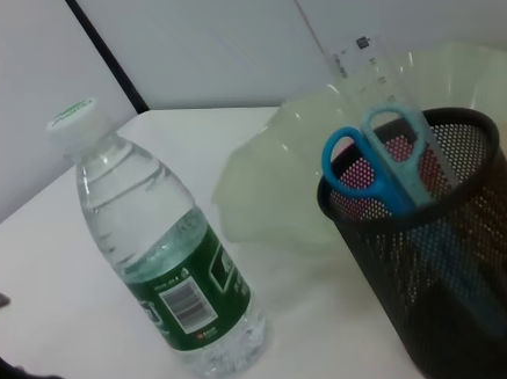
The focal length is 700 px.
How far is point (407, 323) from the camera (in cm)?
31.9
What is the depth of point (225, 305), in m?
0.39
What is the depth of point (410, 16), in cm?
53.6
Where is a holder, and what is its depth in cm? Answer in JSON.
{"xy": [465, 292], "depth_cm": 29.7}
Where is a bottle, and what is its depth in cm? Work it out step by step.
Pixel: (165, 257)
Edges: (69, 108), (242, 368)
Size in pixels = √((242 - 69)² + (368 - 108)²) = 312 px
Actual size ≈ 18.1 cm
Distance from the camera = focal length · actual size / size in pixels = 700 · 18.1 / 312 = 40.6 cm
